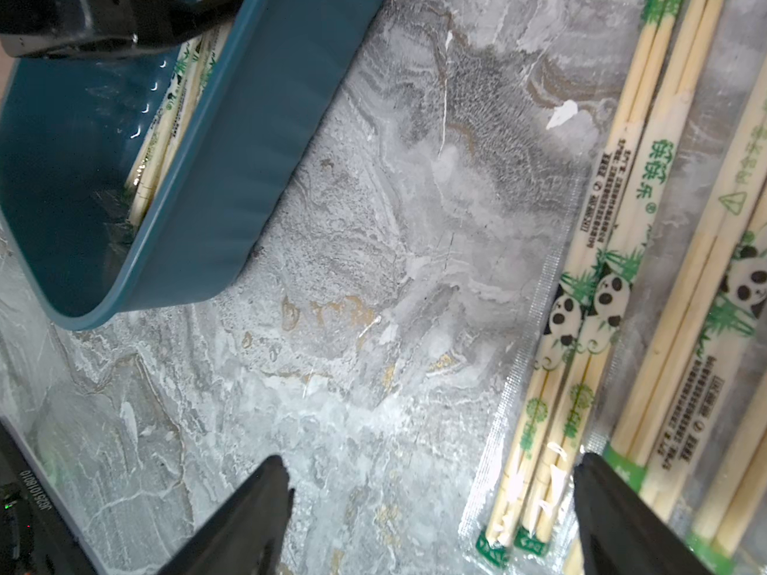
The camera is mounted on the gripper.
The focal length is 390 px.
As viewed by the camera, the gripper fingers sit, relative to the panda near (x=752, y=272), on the left.
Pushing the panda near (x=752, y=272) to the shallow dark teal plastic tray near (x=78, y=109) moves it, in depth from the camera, farther
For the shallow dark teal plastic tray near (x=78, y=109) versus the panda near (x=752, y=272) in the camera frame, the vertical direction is up.
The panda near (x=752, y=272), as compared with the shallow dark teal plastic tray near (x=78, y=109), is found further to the right in the image.
